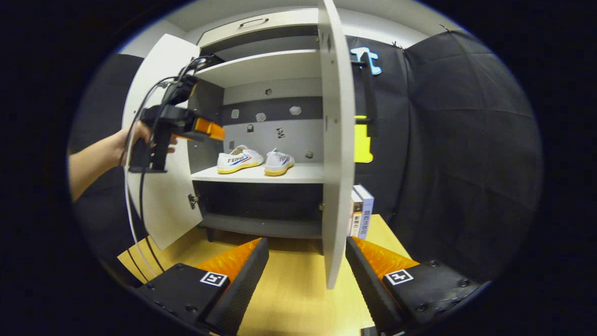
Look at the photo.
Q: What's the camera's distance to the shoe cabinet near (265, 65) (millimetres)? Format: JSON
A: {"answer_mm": 465}
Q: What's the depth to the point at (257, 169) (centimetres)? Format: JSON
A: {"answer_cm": 55.5}
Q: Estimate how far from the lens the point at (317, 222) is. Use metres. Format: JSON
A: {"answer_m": 0.515}
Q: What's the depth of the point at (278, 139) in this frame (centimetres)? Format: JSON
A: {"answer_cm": 69.1}
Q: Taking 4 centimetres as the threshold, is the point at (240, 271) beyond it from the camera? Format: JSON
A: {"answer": true}
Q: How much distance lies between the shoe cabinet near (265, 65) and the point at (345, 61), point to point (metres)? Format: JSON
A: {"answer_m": 0.477}
